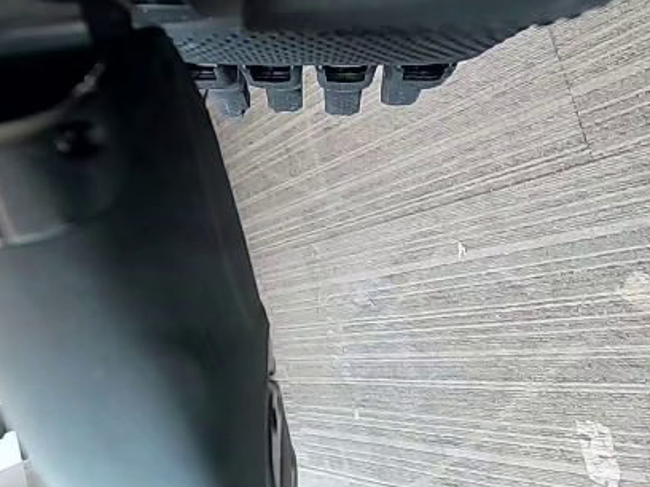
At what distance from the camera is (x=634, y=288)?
61.2 centimetres

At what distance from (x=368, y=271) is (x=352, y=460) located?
1.435 feet

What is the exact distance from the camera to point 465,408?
2.746 ft

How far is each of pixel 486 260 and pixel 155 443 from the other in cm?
73.8

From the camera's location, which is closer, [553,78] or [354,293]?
[553,78]

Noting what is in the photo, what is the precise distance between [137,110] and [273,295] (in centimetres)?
115.3

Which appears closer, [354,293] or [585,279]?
[585,279]

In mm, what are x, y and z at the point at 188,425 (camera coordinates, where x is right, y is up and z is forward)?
(-18, -24, 64)

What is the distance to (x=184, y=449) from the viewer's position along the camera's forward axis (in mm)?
65

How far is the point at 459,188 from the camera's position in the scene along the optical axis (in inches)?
29.87

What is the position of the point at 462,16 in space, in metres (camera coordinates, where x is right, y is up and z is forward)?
(0.019, 0.032, 0.066)

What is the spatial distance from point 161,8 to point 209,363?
0.154 ft

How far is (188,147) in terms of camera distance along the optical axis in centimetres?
6.0

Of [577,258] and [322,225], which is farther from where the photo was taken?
[322,225]

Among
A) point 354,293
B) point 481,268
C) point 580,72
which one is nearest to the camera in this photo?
point 580,72

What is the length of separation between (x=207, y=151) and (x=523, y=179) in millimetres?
689

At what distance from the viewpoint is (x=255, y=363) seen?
7.2 cm

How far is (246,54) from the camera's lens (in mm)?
84

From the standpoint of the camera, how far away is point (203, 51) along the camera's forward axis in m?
0.080

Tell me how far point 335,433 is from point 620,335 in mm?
666

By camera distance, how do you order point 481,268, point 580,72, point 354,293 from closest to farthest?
point 580,72
point 481,268
point 354,293

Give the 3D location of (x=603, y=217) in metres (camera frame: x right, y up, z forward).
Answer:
(0.350, 0.034, 0.620)

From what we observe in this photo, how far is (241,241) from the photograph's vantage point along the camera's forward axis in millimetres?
73
